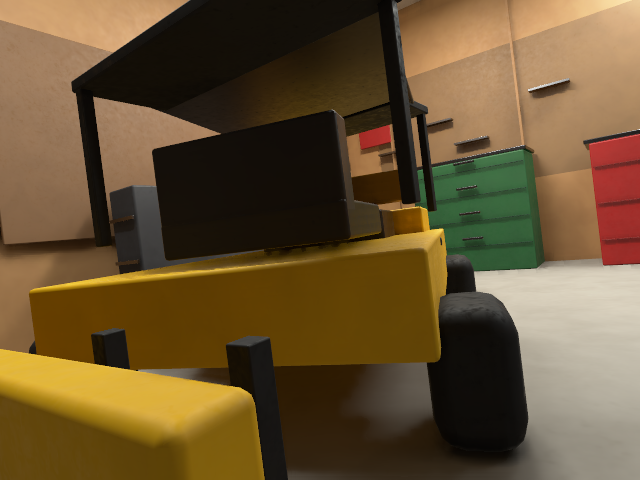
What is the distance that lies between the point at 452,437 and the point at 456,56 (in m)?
6.408

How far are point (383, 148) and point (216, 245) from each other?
5.806m

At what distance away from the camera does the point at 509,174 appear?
5471mm

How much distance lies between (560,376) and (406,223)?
63.46 inches

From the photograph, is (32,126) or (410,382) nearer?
(410,382)

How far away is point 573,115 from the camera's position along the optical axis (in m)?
5.642

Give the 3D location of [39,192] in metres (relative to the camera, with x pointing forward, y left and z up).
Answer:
(3.442, 2.311, 0.391)

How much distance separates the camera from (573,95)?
5623 mm

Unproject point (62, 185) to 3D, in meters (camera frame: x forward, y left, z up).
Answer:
(3.590, 2.213, 0.468)

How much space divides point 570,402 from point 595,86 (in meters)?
5.352

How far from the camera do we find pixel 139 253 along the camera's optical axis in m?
3.572

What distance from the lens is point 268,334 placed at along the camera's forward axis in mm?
1403

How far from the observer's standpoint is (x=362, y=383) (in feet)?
6.957

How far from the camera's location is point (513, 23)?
5970 mm

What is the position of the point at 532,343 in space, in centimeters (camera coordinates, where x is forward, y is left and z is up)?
(241.5, -122.8, -59.8)

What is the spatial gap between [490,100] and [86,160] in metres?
5.830

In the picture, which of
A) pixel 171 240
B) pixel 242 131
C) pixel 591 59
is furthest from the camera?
pixel 591 59

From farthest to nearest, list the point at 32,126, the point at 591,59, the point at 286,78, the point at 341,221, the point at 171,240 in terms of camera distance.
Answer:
the point at 591,59 > the point at 32,126 > the point at 286,78 > the point at 171,240 > the point at 341,221

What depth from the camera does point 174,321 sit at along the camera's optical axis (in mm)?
1514

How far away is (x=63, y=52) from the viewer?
12.144 ft

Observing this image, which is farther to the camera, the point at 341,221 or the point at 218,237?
the point at 218,237

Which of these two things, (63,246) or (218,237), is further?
(63,246)

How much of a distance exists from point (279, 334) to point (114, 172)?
330.3 centimetres
